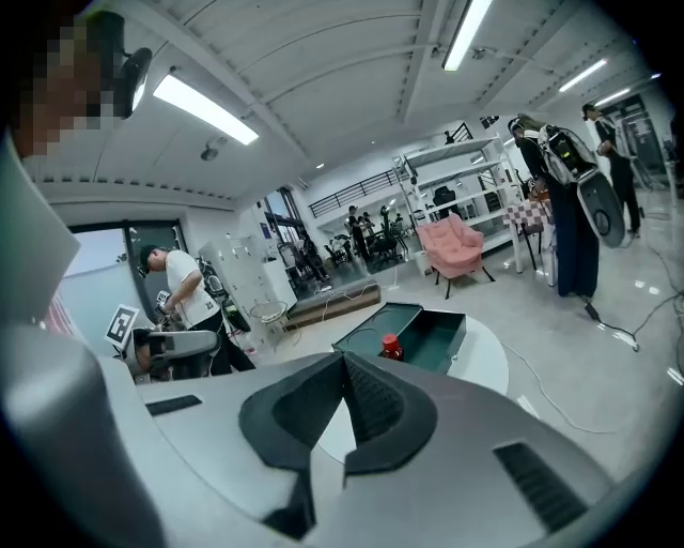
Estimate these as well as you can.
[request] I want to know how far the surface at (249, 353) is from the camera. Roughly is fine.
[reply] 195 centimeters.
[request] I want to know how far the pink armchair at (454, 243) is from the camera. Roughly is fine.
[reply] 186 centimeters.
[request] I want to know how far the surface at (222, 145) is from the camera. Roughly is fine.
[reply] 154 centimeters.
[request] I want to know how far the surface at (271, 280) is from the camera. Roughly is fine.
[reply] 301 centimeters.
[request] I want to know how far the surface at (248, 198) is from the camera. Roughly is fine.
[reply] 305 centimeters.
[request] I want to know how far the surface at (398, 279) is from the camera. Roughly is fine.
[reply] 290 centimeters.
